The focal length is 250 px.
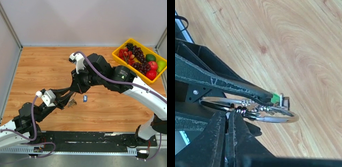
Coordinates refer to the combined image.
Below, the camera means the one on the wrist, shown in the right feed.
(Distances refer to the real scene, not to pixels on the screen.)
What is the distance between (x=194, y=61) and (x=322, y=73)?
1.101ft

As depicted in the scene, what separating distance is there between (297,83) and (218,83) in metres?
0.341

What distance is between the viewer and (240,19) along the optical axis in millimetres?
517

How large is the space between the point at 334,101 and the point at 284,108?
29.8cm

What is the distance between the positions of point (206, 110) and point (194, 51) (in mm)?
50

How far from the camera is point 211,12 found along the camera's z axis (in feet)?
1.758

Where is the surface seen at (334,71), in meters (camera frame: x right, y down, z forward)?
(0.131, -0.022, 0.465)

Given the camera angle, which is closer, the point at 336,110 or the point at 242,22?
the point at 336,110

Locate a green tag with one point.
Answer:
(274,99)

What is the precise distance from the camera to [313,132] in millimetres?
466

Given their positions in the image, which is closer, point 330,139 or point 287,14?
point 330,139

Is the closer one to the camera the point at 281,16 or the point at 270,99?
the point at 270,99

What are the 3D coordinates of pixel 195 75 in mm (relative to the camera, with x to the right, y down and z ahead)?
(-38, -5, 148)

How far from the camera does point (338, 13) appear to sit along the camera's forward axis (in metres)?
0.470

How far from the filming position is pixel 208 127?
10.9cm

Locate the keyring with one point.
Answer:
[287, 117]

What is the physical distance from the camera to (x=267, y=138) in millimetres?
486

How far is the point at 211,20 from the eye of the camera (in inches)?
21.04

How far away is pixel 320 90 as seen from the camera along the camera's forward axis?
0.469m
